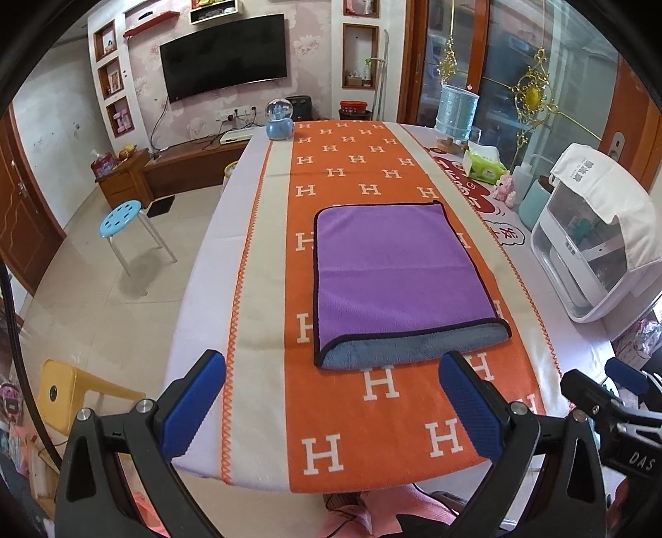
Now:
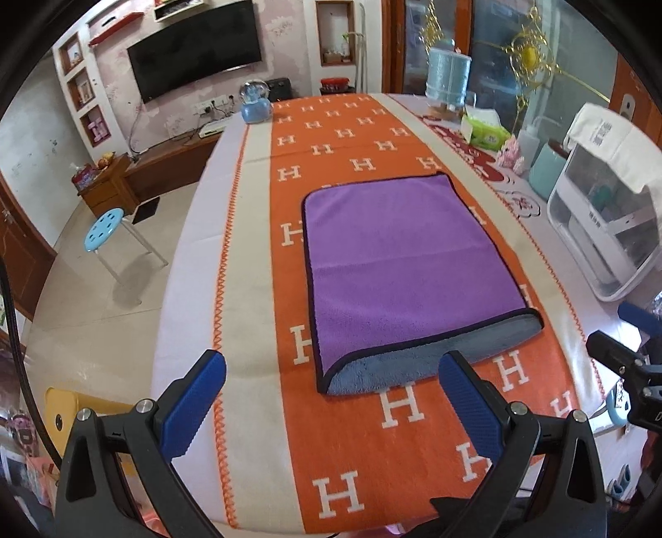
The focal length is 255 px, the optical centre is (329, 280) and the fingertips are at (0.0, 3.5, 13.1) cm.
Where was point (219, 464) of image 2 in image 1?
[223, 421]
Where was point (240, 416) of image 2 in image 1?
[247, 380]
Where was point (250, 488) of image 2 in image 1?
[246, 444]
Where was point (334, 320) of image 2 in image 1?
[332, 311]
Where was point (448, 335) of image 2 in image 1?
[424, 332]
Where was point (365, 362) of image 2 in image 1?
[354, 345]
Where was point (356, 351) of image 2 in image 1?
[347, 335]
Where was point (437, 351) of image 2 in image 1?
[415, 343]
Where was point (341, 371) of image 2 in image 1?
[335, 348]
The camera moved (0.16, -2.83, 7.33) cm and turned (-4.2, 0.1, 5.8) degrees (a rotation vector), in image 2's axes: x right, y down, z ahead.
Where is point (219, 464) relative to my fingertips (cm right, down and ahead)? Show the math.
Match in image 1: (223, 421)
Lens distortion: too large to triangulate
Estimated depth ≈ 20.0 cm
Right of the camera ≈ -11.7 cm
Down from the camera ≈ 19.6 cm
Offset = (right, down, depth) - fingertips = (-11.7, 19.6, 20.0) - (0.0, 3.5, 13.1) = (-11.7, 16.1, 6.9) cm
If I closed now, would that point be between the fingertips? no
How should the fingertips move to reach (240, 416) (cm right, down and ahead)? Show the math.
Match in image 1: (247, 380)
Lens distortion: too large to triangulate
Estimated depth ≈ 23.3 cm
Right of the camera ≈ -9.5 cm
Down from the camera ≈ 14.5 cm
Offset = (right, down, depth) - fingertips = (-9.5, 14.5, 23.3) - (0.0, 3.5, 13.1) = (-9.5, 11.0, 10.2) cm
If I closed now, would that point be between the fingertips? no
